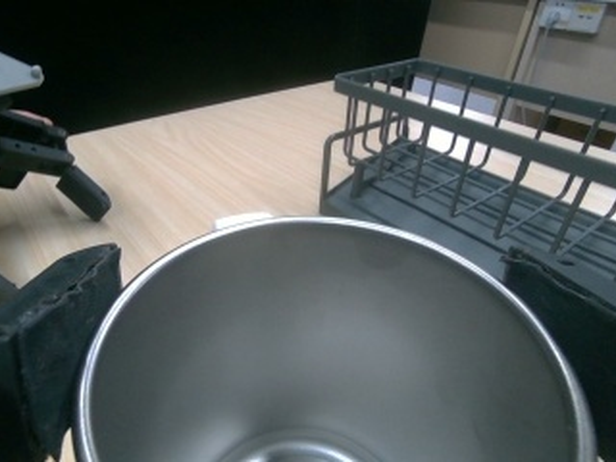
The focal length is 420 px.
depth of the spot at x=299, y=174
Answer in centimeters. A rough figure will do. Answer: approximately 38 centimeters
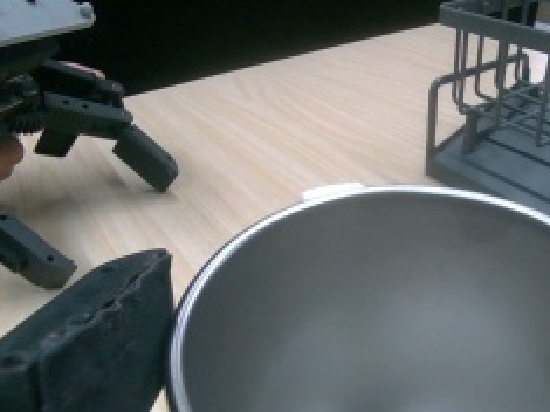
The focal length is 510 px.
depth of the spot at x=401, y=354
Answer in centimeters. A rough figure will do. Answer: approximately 11 centimeters
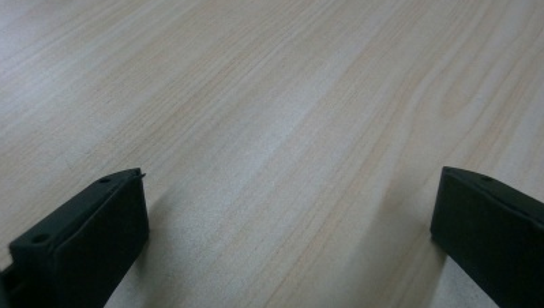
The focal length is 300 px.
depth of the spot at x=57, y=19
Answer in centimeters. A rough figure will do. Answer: approximately 14 centimeters
